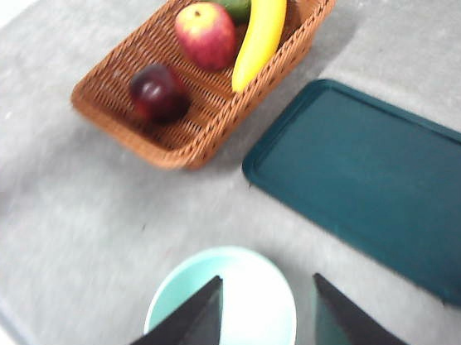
Depth estimate for the yellow banana, please. Use metres. Tell me briefly.
Answer: Roughly 0.420 metres from the viewpoint.
how far away is the dark maroon plum from the camera in this shot
Use metres. Tell me briefly.
Answer: Close to 0.409 metres.
How far forward, along the gripper's axis, is the basket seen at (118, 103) from the tips of the jaws (metres)? Tell me briefly.
Answer: Something like 0.370 metres.
What's the fingertip-to-target distance if the target is the flat dark teal tray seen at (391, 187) (metres)? Tell me briefly.
Answer: It's 0.279 metres.
what's the in-plane offset to the basket from the tool tip's line
Use metres. Tell me briefly.
Answer: Approximately 0.182 metres left and 0.012 metres up.
How far left/right, up/down and in/out from the fingertips is the red-yellow apple (metres)? Tell me briefly.
Answer: It needs 0.068 metres left, 0.091 metres up and 0.361 metres forward.
Per the end effector's camera, does it need to go up or down to point at the yellow banana? Tell me briefly.
Answer: Needs to go up.
Hey, is the hand aimed at the dark maroon plum to within about 0.05 metres?
Answer: no
